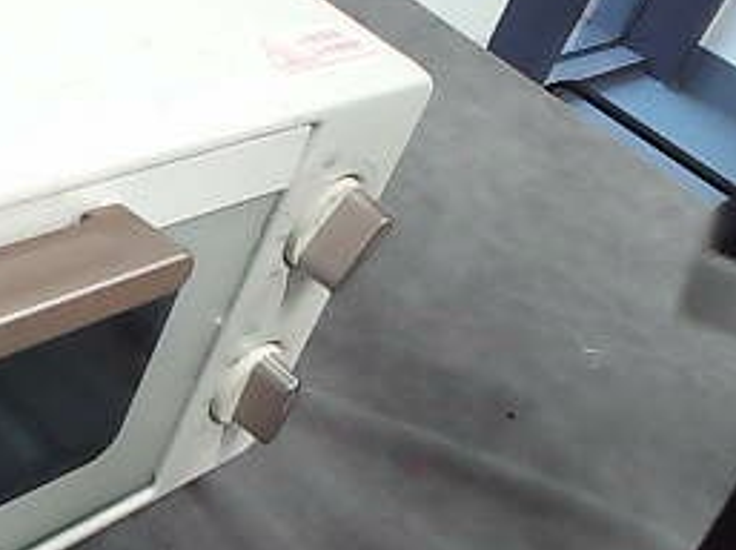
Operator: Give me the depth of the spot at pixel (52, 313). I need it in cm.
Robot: Around 28.3 cm.
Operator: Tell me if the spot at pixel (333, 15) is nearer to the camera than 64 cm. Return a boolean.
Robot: True
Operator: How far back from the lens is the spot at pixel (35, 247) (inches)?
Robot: 11.6 in, roughly.
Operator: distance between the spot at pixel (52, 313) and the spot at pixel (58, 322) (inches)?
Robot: roughly 0.2 in
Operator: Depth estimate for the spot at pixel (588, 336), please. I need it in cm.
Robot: Looks like 76.8 cm.
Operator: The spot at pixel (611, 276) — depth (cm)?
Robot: That's 83.9 cm.
